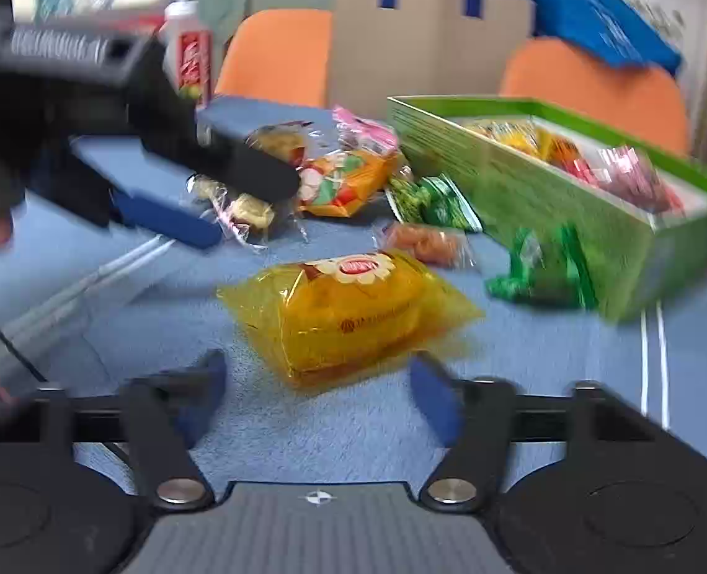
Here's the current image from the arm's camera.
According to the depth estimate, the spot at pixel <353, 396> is 19.1 cm from the camera.
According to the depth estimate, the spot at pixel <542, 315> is 24.7 cm from the camera.
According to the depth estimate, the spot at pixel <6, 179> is 12.4 cm from the camera.
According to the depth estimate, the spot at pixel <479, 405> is 8.6 cm from the camera.
